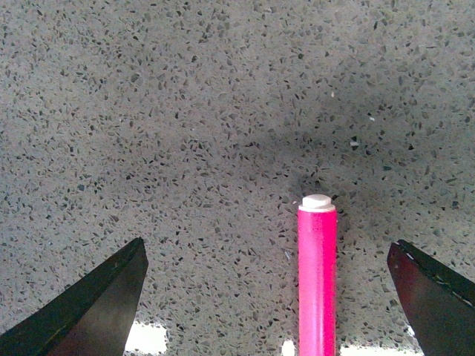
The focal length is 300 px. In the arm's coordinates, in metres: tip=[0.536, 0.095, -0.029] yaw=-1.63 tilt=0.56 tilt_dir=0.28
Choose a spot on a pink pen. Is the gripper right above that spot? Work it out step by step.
Pink pen: at (317, 213)
Where the gripper would land: (270, 231)
Error right in the image ≈ 0.019 m
Error up in the image ≈ 0.010 m
Image right, in the arm's axes = (cos(yaw), sin(yaw)) = (cos(-1.63), sin(-1.63)) = (-0.059, -0.998)
Image up, in the arm's axes = (-sin(yaw), cos(yaw)) = (0.998, -0.059)
Move = error right × image right + error up × image up = 0.019 × (-0.059, -0.998) + 0.010 × (0.998, -0.059) = (0.009, -0.020) m
Goal = tip + move = (0.536, 0.095) + (0.009, -0.020) = (0.545, 0.075) m
Length of the move = √(0.009² + (-0.020)²) = 0.022 m
Lined up (within 0.02 m)? 0.022 ≥ 0.02, so no
